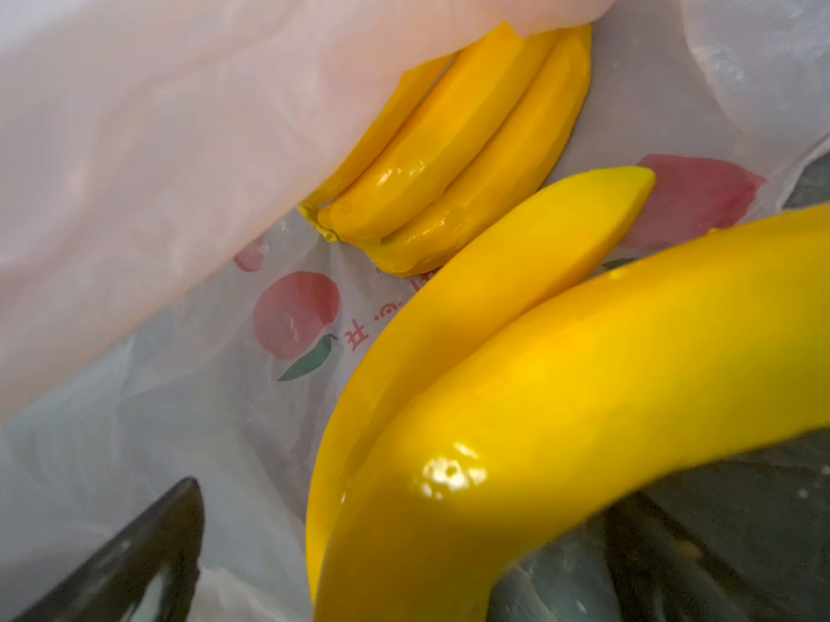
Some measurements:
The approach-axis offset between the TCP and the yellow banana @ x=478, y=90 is 0.11 m.
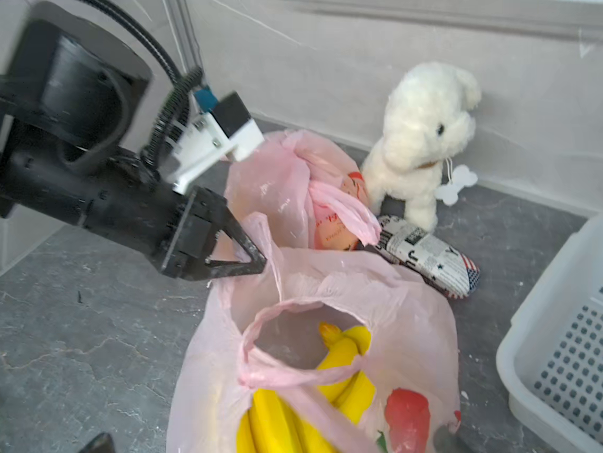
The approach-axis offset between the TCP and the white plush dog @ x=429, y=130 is 0.37 m.
